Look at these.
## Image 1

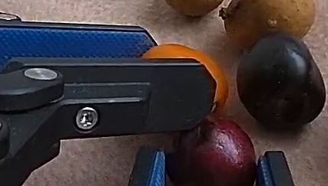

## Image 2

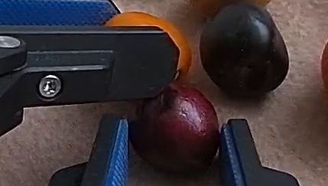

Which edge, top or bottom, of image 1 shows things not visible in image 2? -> Top.
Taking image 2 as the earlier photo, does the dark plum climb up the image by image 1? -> No.
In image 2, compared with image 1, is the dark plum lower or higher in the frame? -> Higher.
